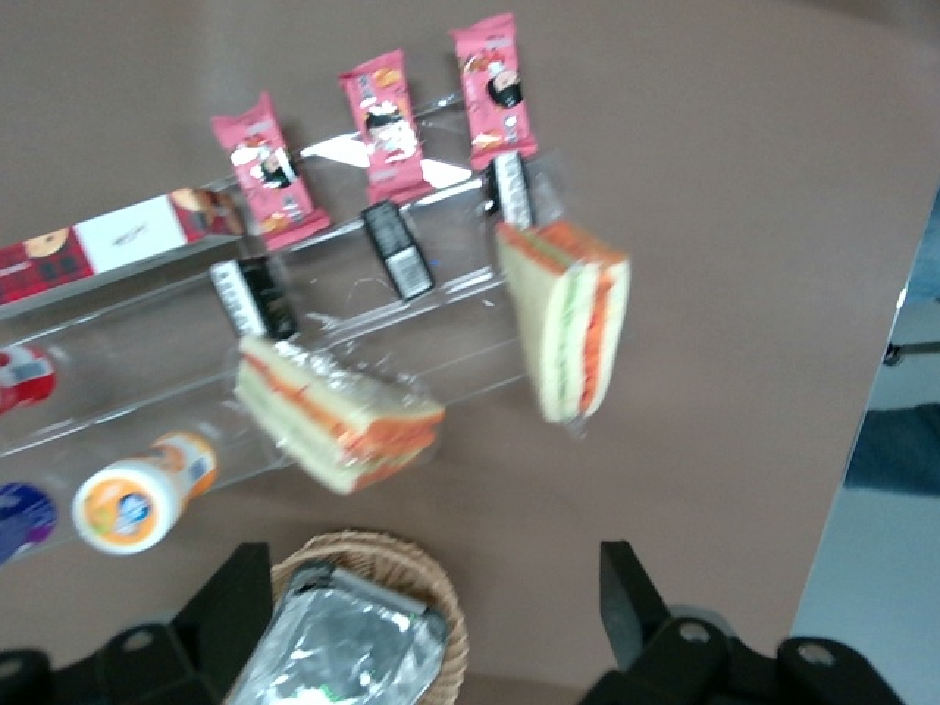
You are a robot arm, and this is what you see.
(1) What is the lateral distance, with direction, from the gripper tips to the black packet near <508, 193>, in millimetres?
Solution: 32 millimetres right.
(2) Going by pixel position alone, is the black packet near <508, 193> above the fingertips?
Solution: Yes.
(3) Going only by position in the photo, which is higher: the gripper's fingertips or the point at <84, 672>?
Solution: The gripper's fingertips.
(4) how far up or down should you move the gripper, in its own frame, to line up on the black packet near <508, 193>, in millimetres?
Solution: 135 millimetres up.
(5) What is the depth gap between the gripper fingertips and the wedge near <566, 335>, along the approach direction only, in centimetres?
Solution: Approx. 19.6 centimetres.
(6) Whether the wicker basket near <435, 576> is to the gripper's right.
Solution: No.
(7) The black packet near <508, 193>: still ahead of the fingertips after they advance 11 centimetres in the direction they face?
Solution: Yes.
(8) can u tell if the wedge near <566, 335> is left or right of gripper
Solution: Right.
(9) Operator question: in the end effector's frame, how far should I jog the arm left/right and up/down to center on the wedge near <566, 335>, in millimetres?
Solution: 63 millimetres right, then 39 millimetres up.
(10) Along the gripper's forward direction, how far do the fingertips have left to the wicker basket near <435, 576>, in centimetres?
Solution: Approx. 38.2 centimetres.
